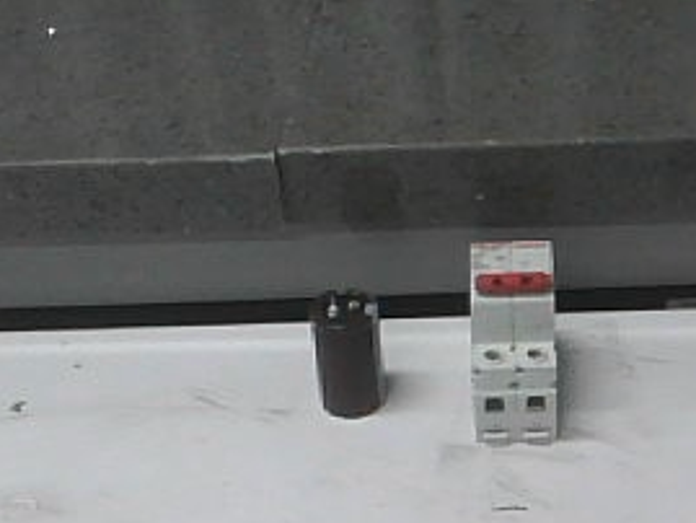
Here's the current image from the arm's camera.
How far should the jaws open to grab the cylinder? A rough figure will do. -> 27 mm.
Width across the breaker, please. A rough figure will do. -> 34 mm.
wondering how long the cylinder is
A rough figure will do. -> 57 mm.
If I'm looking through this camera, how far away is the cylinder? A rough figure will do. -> 541 mm.
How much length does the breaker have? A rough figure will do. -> 84 mm.
